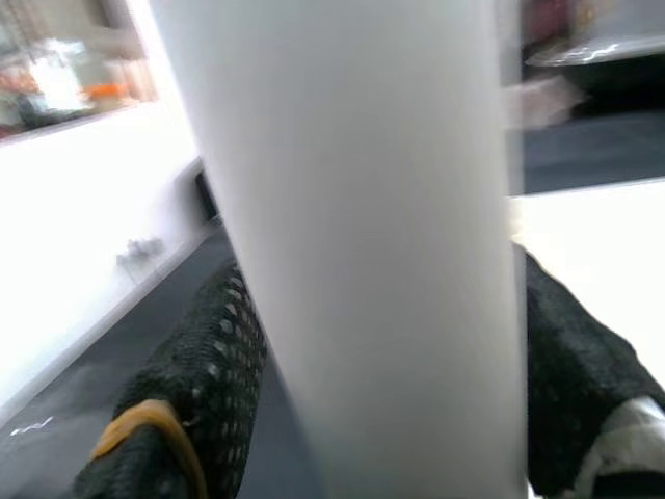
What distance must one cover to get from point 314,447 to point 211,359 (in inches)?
0.85

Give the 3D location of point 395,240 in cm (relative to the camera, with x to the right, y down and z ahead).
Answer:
(0.8, 0.0, 5.3)

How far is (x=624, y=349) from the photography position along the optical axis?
0.189 feet

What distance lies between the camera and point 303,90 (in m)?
0.051

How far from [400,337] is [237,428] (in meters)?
0.030

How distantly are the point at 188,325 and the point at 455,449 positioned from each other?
0.043m

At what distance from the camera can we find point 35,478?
0.756 feet

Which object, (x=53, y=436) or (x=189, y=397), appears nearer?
(x=189, y=397)

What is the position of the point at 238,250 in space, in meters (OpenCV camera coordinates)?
(-0.013, 0.001, 0.058)

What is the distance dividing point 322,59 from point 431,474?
0.191 feet

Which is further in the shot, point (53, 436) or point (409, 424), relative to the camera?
point (53, 436)

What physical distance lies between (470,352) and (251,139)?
3.9cm

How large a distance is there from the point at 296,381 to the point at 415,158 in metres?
0.035

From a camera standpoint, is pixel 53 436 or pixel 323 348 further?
pixel 53 436

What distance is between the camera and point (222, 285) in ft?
0.235

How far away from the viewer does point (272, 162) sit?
54 mm

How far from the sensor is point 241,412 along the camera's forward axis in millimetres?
65

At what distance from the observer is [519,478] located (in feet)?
0.211

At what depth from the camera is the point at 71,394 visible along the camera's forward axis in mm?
287

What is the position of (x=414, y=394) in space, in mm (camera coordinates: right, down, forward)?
(11, 20, 56)

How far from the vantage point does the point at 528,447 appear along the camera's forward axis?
0.064 meters
